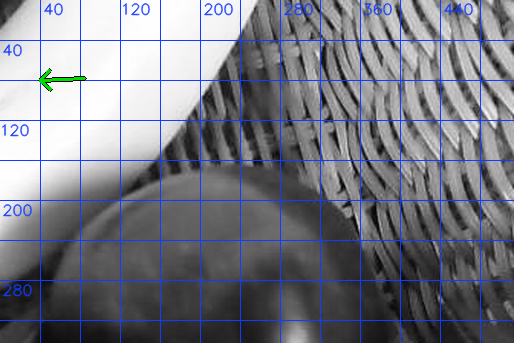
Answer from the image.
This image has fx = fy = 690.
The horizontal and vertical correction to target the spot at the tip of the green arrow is 4.0 cm left and 3.8 cm up.
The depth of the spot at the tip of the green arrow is 13.2 cm.
